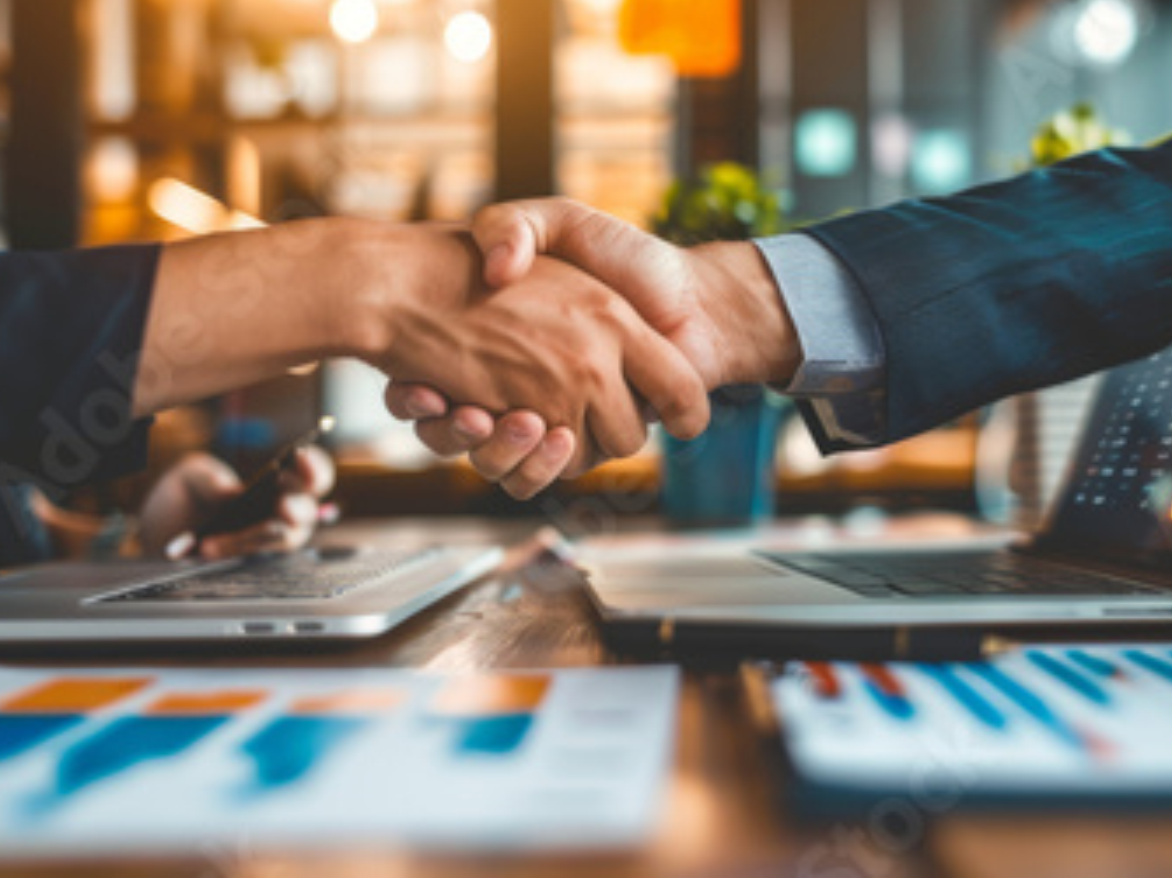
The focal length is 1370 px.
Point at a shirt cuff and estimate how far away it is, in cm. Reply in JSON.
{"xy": [830, 337], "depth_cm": 62.6}
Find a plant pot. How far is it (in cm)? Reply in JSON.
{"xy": [725, 463], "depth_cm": 103.1}
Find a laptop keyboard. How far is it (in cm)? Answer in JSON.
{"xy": [953, 575], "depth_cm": 57.9}
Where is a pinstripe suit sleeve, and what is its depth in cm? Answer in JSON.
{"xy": [1170, 215], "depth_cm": 61.5}
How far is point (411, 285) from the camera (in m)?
0.629
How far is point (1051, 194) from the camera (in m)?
0.624
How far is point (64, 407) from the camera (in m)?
0.490
